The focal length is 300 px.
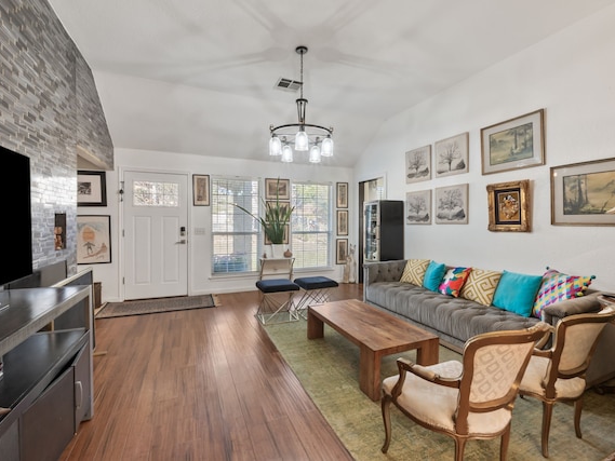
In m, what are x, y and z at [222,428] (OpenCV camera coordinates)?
(-0.54, 1.25, 1.91)

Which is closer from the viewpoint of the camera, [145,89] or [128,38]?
[128,38]

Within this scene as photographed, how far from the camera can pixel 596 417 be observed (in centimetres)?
194

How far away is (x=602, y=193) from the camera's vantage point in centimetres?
249

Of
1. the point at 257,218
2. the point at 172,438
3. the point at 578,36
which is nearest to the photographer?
the point at 172,438

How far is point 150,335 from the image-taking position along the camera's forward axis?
3.46 meters

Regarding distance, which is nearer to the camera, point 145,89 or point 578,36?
point 578,36

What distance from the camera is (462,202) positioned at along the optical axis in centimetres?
379

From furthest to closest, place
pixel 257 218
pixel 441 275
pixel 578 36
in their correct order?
pixel 257 218 > pixel 441 275 > pixel 578 36

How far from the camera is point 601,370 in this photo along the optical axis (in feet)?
7.40

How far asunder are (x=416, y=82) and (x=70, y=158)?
401 centimetres

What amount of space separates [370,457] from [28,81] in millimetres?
3338

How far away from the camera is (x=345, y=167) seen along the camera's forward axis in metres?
6.39

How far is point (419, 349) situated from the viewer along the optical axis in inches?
92.6

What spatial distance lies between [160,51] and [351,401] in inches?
149

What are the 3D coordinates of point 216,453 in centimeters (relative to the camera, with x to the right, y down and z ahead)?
(-51, 126, 170)

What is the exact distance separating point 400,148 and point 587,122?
8.24 ft

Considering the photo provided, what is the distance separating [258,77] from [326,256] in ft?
12.4

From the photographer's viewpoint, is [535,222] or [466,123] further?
[466,123]

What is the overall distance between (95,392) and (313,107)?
4.32 m

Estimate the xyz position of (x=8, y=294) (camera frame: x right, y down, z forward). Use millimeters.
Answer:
(-1758, 374, 1798)

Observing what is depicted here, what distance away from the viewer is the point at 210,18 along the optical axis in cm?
264

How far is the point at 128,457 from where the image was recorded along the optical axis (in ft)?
5.50
